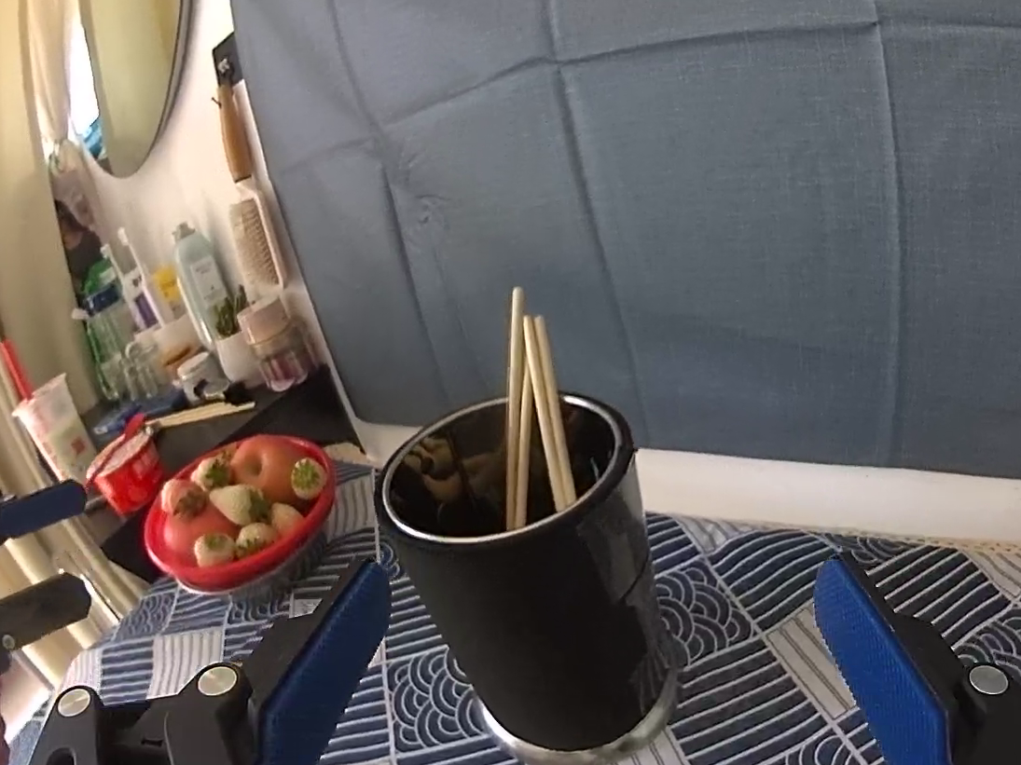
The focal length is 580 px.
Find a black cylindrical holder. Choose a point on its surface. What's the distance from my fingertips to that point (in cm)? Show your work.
Where the fingertips would meet: pixel (599, 563), depth ≈ 12.9 cm
Black cylindrical holder: pixel (547, 611), depth ≈ 19.7 cm
Forward = object depth - fingertip depth = 19.7 - 12.9 = 6.8 cm
Right of the fingertips ≈ -1.8 cm
Down from the fingertips ≈ 3.8 cm
Straight-line distance = √(forward² + right² + down²) = √(6.8² + (-1.8)² + 3.8²) = 8.0 cm
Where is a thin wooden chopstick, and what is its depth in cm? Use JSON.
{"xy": [511, 410], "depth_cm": 26.0}
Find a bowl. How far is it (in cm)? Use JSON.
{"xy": [221, 578], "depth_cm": 32.8}
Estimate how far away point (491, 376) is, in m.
0.509
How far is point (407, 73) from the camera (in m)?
0.380
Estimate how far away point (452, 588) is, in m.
0.193
